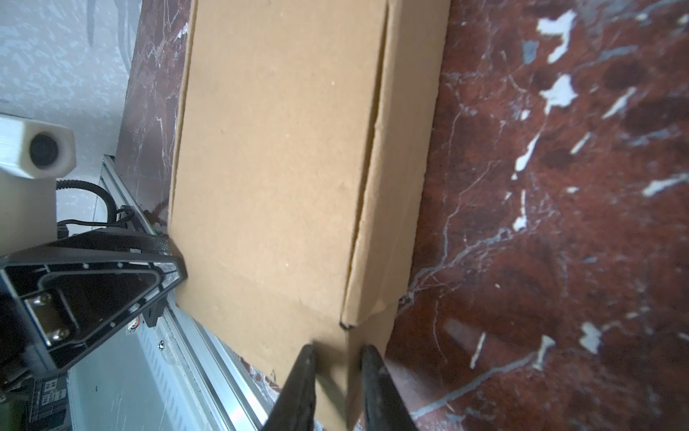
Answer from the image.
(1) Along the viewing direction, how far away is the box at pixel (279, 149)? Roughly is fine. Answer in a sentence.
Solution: I'd estimate 10 cm.
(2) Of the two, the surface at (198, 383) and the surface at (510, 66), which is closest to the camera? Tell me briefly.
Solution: The surface at (510, 66).
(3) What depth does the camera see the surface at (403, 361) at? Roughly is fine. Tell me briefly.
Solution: Estimated at 12 cm.
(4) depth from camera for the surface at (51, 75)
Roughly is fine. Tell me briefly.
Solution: Approximately 42 cm.
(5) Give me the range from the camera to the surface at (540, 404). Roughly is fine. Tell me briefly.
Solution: Approximately 9 cm.
